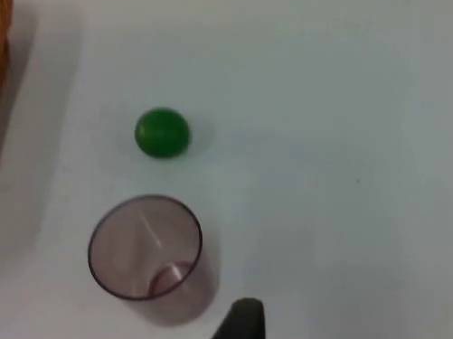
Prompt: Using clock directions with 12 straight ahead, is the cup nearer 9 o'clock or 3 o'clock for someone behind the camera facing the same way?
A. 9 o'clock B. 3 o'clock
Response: A

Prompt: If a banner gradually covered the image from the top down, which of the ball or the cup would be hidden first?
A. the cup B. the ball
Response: B

